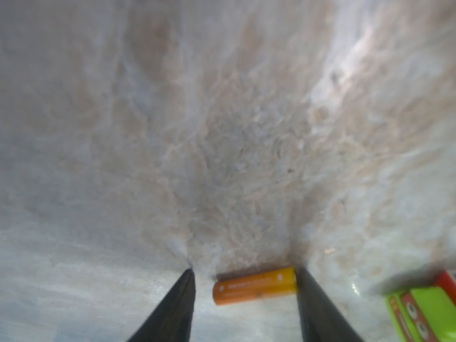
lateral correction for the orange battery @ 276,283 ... 1.5 cm right.
